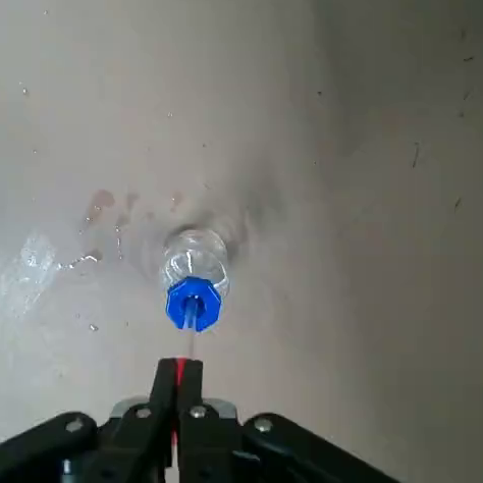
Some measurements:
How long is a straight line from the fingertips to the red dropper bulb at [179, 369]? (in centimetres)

approximately 2.0 cm

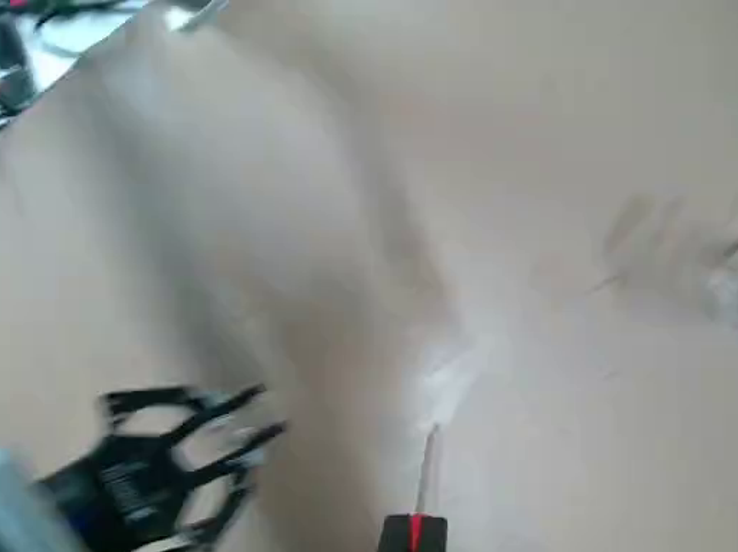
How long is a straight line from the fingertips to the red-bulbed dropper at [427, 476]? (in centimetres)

approximately 36.8 cm

